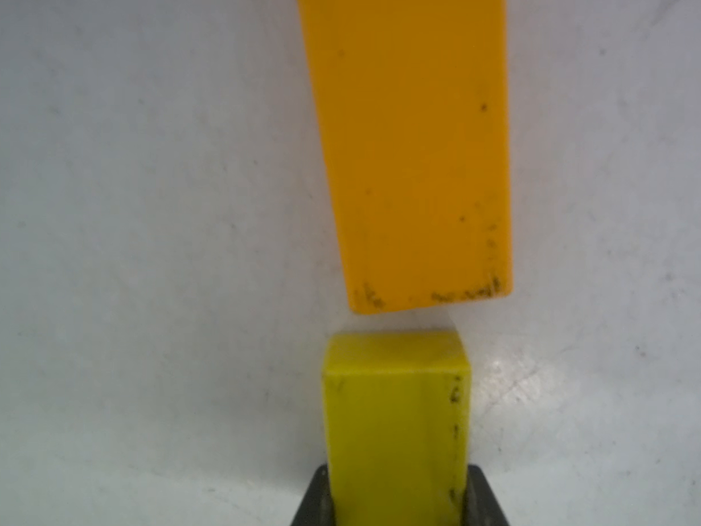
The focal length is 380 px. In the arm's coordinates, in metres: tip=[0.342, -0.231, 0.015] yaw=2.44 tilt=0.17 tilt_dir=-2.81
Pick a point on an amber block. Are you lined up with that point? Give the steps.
Amber block: pixel (408, 112)
Where the gripper would land: (394, 483)
Offset right in the image ≈ 0.001 m
Offset up in the image ≈ 0.079 m
Image right, in the arm's axes = (cos(yaw), sin(yaw)) = (cos(2.44), sin(2.44)) = (-0.764, 0.645)
Image up, in the arm's axes = (-sin(yaw), cos(yaw)) = (-0.645, -0.764)
Move = offset right × image right + offset up × image up = 0.001 × (-0.764, 0.645) + 0.079 × (-0.645, -0.764) = (-0.052, -0.060) m
New position = tip + move = (0.342, -0.231) + (-0.052, -0.060) = (0.290, -0.291) m
Length of the move = √((-0.052)² + (-0.060)²) = 0.079 m
Lined up (within 0.02 m)? 0.079 ≥ 0.02, so no
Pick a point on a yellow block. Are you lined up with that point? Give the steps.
Yellow block: pixel (396, 395)
Where the gripper would land: (394, 483)
Offset right in the image ≈ 0.000 m
Offset up in the image ≈ 0.034 m
Image right, in the arm's axes = (cos(yaw), sin(yaw)) = (cos(2.44), sin(2.44)) = (-0.764, 0.645)
Image up, in the arm's axes = (-sin(yaw), cos(yaw)) = (-0.645, -0.764)
Move = offset right × image right + offset up × image up = 0.000 × (-0.764, 0.645) + 0.034 × (-0.645, -0.764) = (-0.022, -0.026) m
New position = tip + move = (0.342, -0.231) + (-0.022, -0.026) = (0.320, -0.257) m
Length of the move = √((-0.022)² + (-0.026)²) = 0.034 m
Lined up (within 0.02 m)? 0.034 ≥ 0.02, so no
